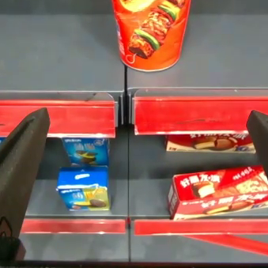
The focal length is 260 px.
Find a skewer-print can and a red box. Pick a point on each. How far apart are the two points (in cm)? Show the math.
Skewer-print can: pixel (152, 23), depth ~ 24.5 cm
Red box: pixel (224, 193), depth ~ 49.0 cm
Offset in the image plane ~ 27.4 cm
Depth offset = 49.0 - 24.5 = 24.5 cm
Straight-line distance = sqrt(offset in the image plane**2 + depth offset**2) = sqrt(27.4**2 + 24.5**2) = 36.8 cm
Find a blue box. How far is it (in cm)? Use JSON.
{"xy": [81, 190], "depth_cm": 47.5}
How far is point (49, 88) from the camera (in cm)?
26.9
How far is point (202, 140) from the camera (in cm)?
62.0
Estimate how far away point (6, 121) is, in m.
0.269
